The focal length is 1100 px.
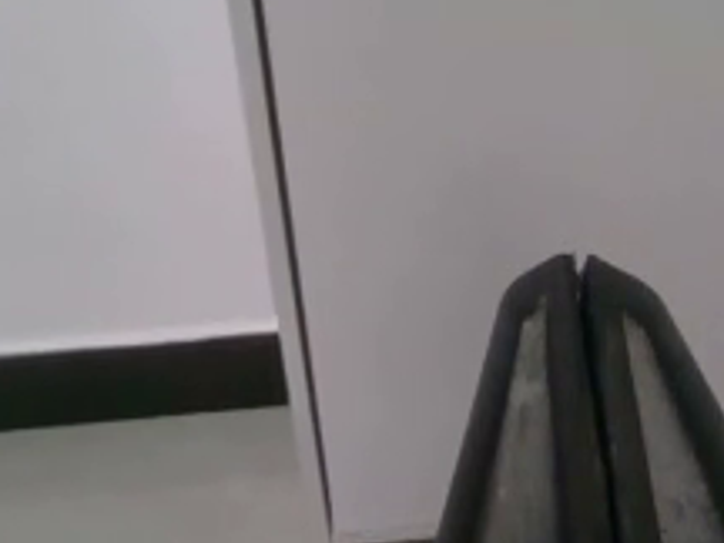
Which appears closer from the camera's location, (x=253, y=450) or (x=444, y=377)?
(x=444, y=377)

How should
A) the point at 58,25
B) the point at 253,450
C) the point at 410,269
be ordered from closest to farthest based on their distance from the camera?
the point at 410,269 → the point at 58,25 → the point at 253,450

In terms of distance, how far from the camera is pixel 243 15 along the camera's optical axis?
390mm

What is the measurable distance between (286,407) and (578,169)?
0.449 meters

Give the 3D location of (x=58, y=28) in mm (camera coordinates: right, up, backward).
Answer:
(-175, 141, -683)

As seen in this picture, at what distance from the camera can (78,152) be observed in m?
0.732

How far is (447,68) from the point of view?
16.30 inches

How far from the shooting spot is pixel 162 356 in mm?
820

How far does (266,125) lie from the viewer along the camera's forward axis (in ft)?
1.361

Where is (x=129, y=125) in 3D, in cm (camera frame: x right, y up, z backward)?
(-14.3, 9.0, -72.3)

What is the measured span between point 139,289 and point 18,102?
154 millimetres

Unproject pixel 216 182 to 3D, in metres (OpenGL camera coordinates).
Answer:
(-0.093, 0.057, -0.752)

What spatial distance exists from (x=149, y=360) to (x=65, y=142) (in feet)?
0.577

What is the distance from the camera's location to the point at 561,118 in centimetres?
43.2

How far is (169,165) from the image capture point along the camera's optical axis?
741mm

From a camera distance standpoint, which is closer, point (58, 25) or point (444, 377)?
point (444, 377)

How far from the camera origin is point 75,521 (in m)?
0.785

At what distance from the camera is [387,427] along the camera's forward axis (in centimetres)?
52.1

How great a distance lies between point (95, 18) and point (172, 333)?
9.36 inches

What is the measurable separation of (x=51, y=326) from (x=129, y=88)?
197mm

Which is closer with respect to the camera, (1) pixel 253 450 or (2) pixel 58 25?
(2) pixel 58 25

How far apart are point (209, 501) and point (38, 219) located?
223mm

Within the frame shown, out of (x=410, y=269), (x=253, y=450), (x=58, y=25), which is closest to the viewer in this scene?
(x=410, y=269)
